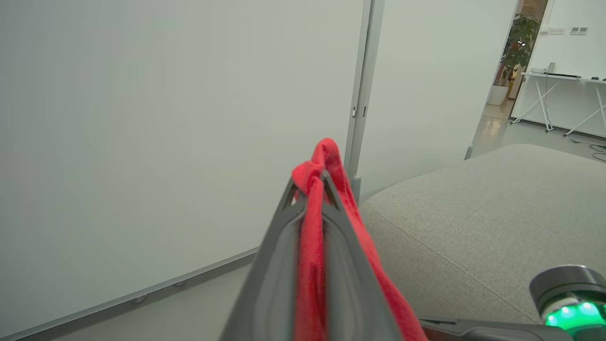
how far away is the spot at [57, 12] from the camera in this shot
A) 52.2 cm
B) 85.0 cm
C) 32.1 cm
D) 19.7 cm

C)

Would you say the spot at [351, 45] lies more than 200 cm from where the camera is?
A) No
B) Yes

A)

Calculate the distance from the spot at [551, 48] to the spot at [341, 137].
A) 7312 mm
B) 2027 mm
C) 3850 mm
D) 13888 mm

C)

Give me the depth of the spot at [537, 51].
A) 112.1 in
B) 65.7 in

A)

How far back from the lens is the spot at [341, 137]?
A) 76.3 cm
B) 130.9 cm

A)

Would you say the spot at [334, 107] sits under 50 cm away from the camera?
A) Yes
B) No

B)

